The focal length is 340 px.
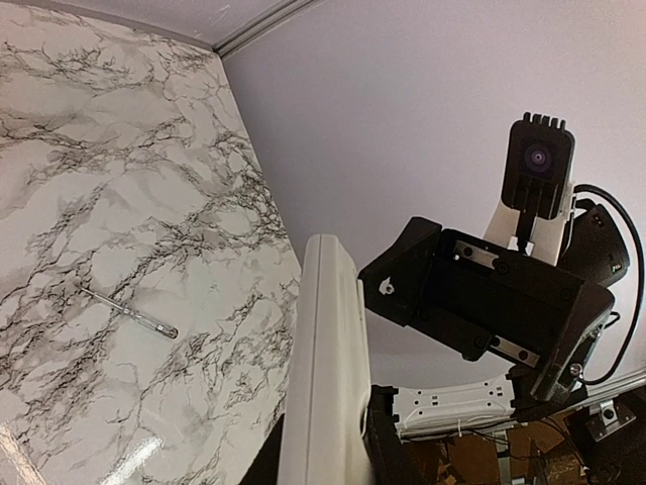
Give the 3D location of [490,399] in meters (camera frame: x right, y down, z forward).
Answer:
(0.247, 0.230, 0.450)

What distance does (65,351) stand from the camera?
23.9cm

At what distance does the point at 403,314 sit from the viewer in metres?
0.20

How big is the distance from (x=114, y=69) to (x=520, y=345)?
21.68 inches

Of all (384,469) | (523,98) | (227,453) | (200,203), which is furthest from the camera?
(523,98)

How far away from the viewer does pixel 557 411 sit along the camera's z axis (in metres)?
0.39

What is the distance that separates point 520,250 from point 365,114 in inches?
19.87

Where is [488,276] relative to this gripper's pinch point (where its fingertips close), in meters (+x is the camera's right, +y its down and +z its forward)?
(0.093, -0.037, 0.095)

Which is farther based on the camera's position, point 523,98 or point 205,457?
point 523,98

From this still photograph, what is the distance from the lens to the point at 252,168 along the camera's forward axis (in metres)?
0.63

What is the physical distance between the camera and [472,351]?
0.18m

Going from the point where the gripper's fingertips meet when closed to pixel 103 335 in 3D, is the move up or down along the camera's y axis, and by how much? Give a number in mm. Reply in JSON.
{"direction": "down", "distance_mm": 33}

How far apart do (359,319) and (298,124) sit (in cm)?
61.9

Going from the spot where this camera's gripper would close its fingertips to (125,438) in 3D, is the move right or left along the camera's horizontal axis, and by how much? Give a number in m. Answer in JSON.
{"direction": "left", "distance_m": 0.203}

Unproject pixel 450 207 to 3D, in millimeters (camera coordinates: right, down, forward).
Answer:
(228, -78, 611)

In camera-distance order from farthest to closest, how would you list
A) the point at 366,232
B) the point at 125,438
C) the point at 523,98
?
the point at 366,232 > the point at 523,98 > the point at 125,438

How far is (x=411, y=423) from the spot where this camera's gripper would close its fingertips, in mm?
451

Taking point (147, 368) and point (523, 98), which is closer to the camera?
point (147, 368)

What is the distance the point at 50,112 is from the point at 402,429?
0.64 meters

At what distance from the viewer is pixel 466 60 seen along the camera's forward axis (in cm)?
52.8

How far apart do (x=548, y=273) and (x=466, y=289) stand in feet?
0.17

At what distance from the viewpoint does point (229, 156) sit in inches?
22.56

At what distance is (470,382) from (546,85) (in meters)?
0.64

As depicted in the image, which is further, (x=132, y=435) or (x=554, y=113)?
(x=554, y=113)

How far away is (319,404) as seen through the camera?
0.230ft

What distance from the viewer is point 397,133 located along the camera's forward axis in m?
0.61

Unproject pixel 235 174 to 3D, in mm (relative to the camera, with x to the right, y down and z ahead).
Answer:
(-165, -132, 574)
